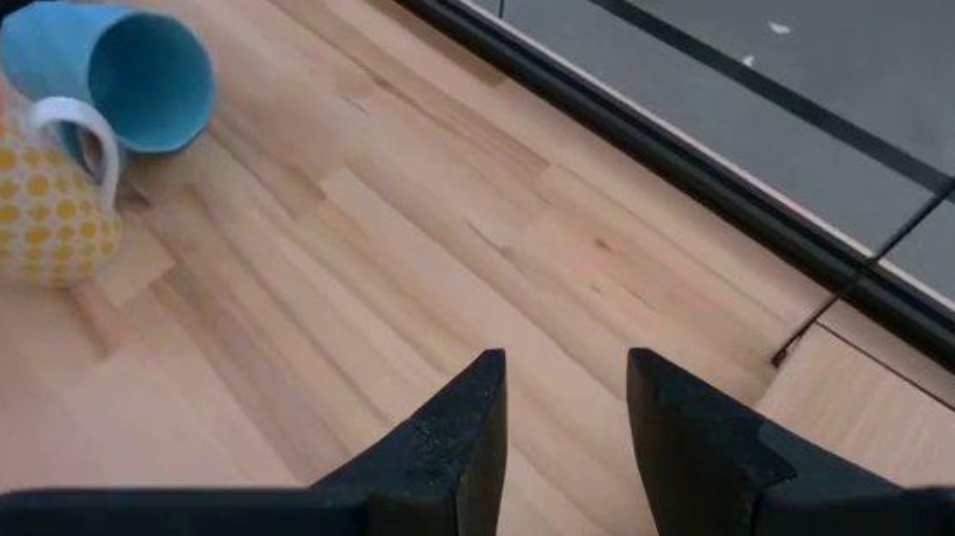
**Along the viewing direction, how far away is the black frame bar at (942,332)? No need to be exact. Use a full sentence.**
The z-distance from the camera to the black frame bar at (942,332) is 294 mm.

**To grab the light blue mug at (134,59), do I steer left or right? Use a full sentence.**
Relative to the end effector, the light blue mug at (134,59) falls on the left.

**Find the left/right offset of the black frame bar at (942,332) relative to the tips of the gripper. No need to be exact. Use a full sentence.**
Measured left/right from the fingertips, the black frame bar at (942,332) sits 212 mm to the right.

**For the light blue mug at (134,59), give the up-or-down offset from the gripper's boresight in the wrist image. No need to be exact. Use a full sentence.**
For the arm to point straight at the light blue mug at (134,59), its up/down shift in the gripper's own frame is 61 mm up.

**Please report the distance between the lens and the light blue mug at (134,59). No need to be exact. Use a full sentence.**
The light blue mug at (134,59) appears at a camera distance of 386 mm.

